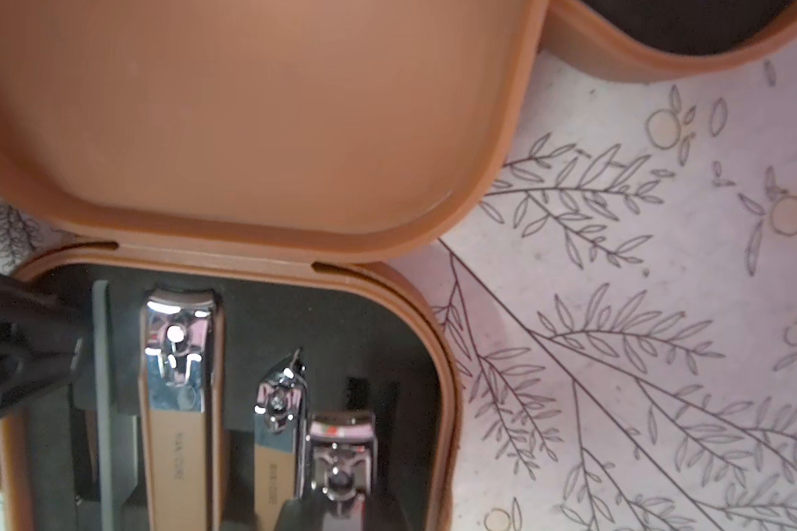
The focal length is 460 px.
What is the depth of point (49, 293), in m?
0.104
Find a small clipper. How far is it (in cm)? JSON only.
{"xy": [340, 459], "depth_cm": 9.6}
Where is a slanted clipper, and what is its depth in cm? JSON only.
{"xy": [279, 424], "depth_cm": 10.8}
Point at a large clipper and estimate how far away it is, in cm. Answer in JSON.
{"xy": [182, 433], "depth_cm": 10.9}
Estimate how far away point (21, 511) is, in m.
0.120
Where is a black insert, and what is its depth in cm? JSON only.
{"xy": [363, 333], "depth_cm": 10.5}
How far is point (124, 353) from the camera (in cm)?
11.0
